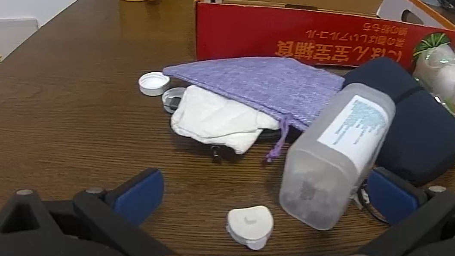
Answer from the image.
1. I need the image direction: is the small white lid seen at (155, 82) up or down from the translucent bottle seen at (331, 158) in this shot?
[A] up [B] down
A
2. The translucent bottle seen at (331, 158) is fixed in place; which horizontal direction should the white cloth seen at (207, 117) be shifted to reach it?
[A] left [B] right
B
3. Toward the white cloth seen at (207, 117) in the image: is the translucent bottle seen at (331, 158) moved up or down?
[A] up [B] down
A
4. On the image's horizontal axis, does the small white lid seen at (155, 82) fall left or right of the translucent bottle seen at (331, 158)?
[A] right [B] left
B
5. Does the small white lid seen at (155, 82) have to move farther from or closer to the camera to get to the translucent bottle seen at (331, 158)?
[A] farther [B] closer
B
